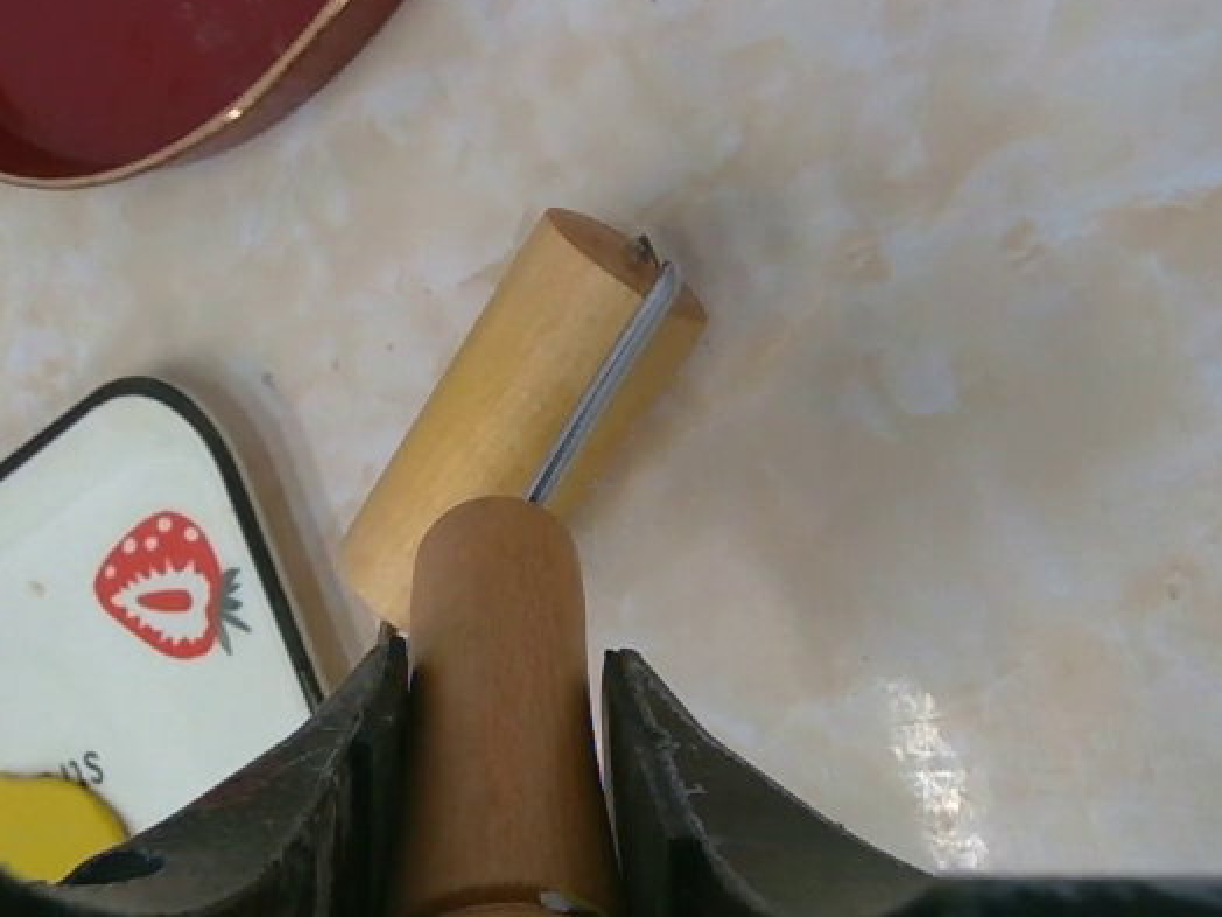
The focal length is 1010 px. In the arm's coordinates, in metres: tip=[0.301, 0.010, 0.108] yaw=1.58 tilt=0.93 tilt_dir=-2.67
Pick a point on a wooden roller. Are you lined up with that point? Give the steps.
Wooden roller: pixel (530, 355)
Where the gripper would land if lowered vertically: (734, 600)
Gap right in the picture: about -0.023 m
Gap up in the picture: about 0.051 m
Picture right, in the arm's axes = (cos(yaw), sin(yaw)) = (cos(1.58), sin(1.58)) = (-0.009, 1.000)
Picture up, in the arm's axes = (-sin(yaw), cos(yaw)) = (-1.000, -0.009)
Move = gap right * picture right + gap up * picture up = -0.023 * (-0.009, 1.000) + 0.051 * (-1.000, -0.009) = (-0.051, -0.023) m
New position = tip + move = (0.301, 0.010) + (-0.051, -0.023) = (0.250, -0.013) m
Distance to move = sqrt((-0.051)^2 + (-0.023)^2) = 0.056 m
Lined up (within 0.02 m)? 0.056 >= 0.02, so no
